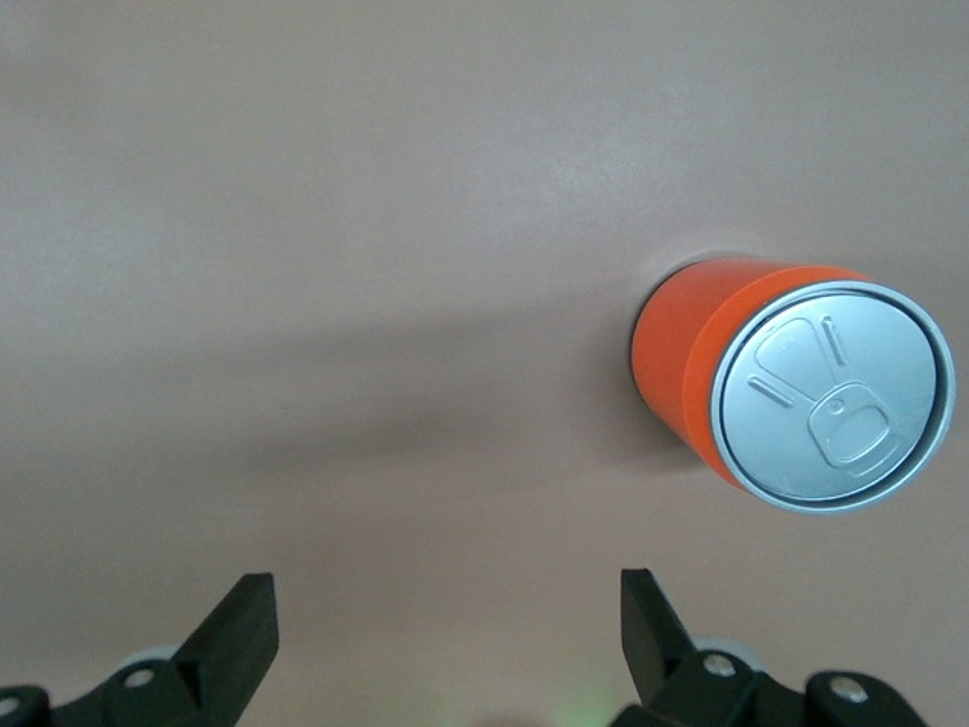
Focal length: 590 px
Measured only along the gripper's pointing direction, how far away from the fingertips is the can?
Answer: Along the gripper's pointing direction, the can lies ahead of the fingertips by 230 millimetres.
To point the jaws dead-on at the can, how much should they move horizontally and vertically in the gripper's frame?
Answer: Depth aside, aligning with the can needs a move of 227 millimetres right and 25 millimetres up.
